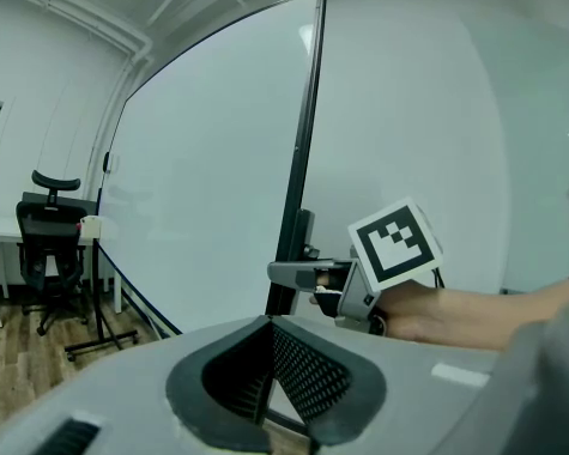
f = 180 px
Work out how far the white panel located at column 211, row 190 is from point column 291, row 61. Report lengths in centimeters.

28.8 centimeters

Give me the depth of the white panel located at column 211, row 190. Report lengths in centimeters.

32.0 centimeters

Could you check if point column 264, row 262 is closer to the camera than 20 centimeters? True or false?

False

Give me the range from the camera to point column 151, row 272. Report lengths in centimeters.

40.9 centimeters

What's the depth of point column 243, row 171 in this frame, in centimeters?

29.0 centimeters

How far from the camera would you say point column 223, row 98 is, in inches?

13.1 inches

